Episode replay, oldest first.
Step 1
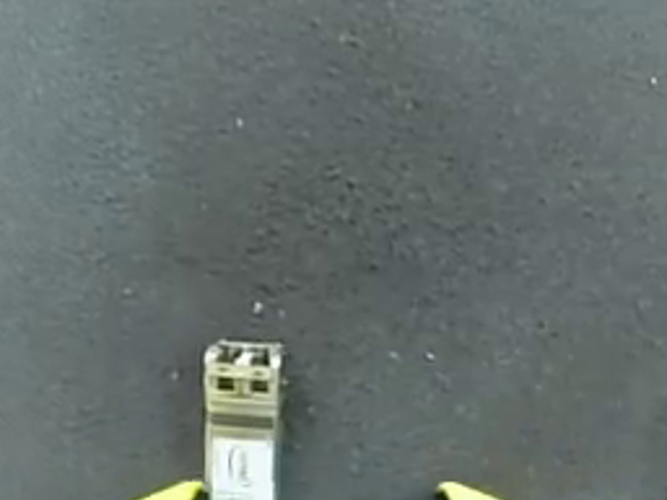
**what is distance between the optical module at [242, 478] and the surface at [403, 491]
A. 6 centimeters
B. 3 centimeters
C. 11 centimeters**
B

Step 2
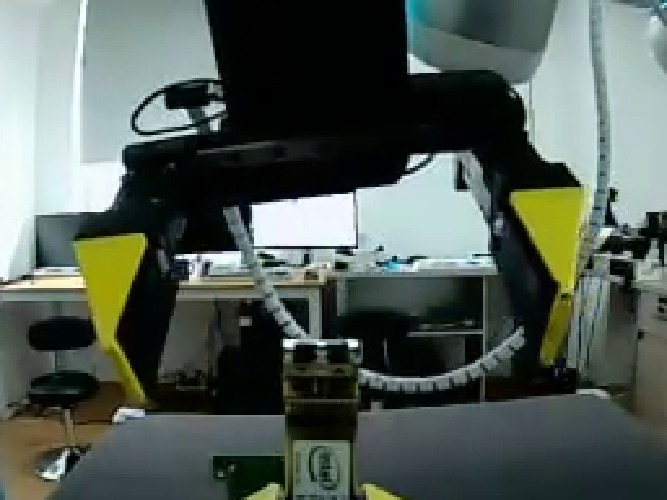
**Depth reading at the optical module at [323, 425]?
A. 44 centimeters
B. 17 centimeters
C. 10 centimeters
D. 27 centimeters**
C

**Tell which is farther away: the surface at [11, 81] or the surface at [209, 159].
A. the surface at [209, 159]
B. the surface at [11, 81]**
B

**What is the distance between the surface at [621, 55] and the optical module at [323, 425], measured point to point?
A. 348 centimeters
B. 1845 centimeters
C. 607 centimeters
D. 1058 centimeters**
A

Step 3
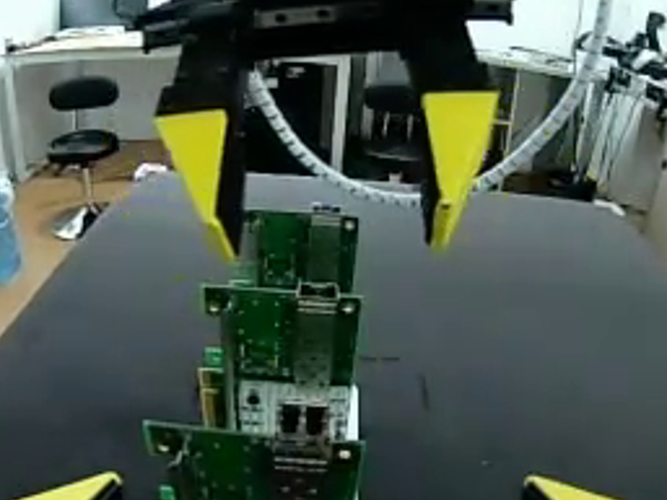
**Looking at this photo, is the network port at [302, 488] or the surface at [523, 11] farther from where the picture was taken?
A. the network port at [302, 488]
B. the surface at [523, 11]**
B

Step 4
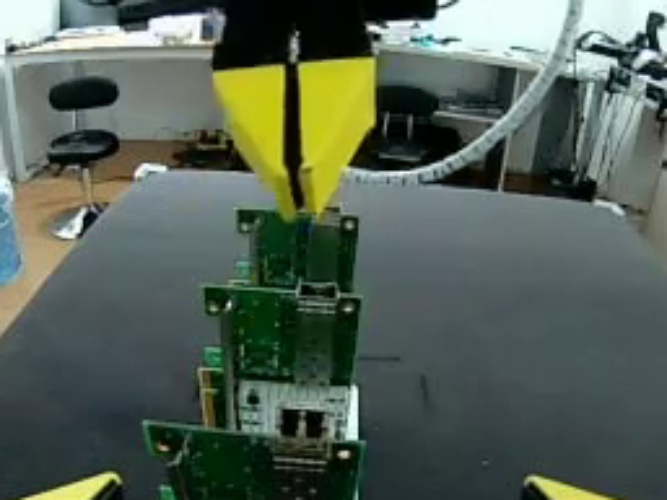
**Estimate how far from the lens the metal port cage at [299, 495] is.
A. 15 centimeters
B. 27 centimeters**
A

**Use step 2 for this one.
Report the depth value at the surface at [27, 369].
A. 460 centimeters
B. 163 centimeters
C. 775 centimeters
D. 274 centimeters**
D

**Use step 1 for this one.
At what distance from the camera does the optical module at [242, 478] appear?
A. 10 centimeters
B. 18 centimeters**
A

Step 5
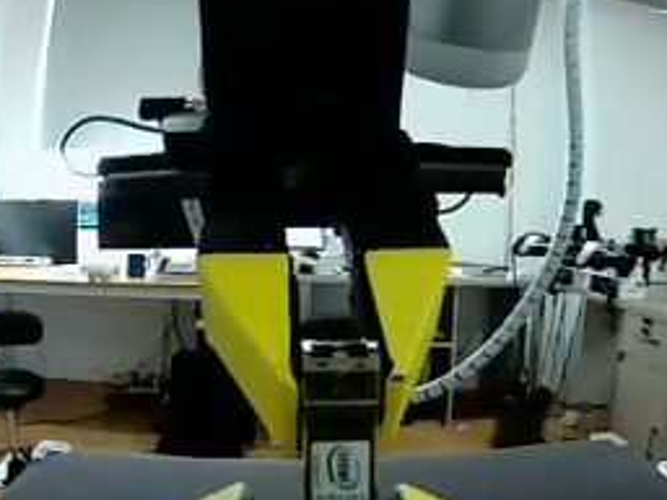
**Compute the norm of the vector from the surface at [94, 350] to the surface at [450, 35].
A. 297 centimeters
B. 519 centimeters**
A

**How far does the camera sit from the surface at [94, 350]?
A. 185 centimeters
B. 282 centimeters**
B

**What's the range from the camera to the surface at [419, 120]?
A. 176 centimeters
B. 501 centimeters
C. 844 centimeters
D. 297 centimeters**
D

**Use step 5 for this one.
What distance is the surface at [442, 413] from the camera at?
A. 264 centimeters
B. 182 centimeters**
A

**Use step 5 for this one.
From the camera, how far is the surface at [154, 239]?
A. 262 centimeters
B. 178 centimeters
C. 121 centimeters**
A

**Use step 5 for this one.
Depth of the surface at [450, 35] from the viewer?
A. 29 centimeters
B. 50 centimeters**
A

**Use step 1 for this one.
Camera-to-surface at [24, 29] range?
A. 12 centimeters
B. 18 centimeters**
A

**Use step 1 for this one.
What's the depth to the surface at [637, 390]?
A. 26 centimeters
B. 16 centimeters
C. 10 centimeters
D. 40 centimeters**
C

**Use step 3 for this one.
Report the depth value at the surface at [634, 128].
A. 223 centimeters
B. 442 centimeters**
A

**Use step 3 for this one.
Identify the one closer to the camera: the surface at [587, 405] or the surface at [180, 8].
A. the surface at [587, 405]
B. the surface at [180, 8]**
B

